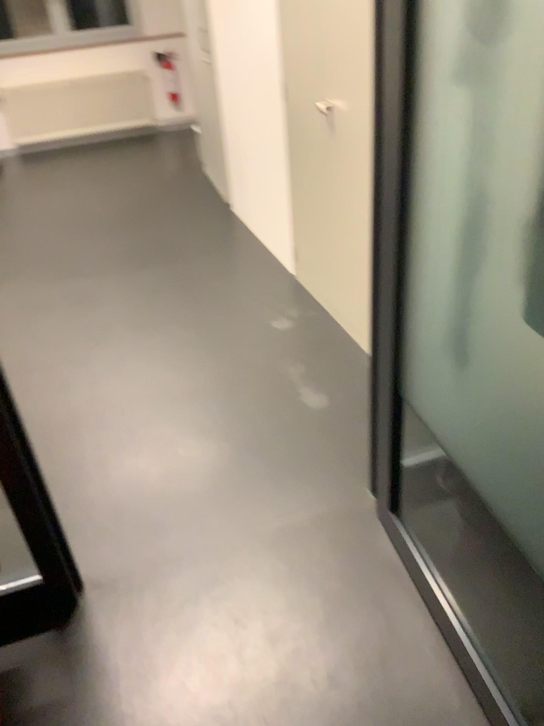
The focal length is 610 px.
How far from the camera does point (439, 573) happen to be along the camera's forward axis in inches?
64.1

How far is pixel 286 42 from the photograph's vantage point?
9.46 feet

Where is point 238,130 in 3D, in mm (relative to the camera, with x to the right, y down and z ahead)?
(-222, -1520, 4105)

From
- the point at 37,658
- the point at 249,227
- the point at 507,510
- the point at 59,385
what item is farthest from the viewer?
the point at 249,227

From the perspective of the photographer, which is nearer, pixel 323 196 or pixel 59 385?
pixel 59 385

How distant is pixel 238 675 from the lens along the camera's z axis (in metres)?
1.47

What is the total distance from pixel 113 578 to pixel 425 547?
0.90 m

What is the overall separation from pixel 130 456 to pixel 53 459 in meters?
0.30

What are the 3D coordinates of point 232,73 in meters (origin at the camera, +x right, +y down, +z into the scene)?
(-0.25, -1.83, 3.95)

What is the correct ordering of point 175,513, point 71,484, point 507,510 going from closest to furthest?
point 507,510 → point 175,513 → point 71,484

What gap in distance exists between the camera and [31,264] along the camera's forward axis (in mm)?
4004

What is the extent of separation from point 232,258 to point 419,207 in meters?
2.66

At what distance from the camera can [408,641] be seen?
4.93 feet

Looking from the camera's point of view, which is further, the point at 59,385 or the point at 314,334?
the point at 314,334

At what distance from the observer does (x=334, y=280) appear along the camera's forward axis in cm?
292

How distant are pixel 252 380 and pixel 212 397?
0.64ft

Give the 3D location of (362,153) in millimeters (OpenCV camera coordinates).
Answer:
(346, -760, 2285)

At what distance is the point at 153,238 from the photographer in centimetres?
425

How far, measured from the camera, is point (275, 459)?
2.13m

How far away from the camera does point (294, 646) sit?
1520 mm

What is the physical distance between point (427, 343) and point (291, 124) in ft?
6.80

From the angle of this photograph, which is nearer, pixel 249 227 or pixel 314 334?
pixel 314 334

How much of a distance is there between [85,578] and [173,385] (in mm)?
988
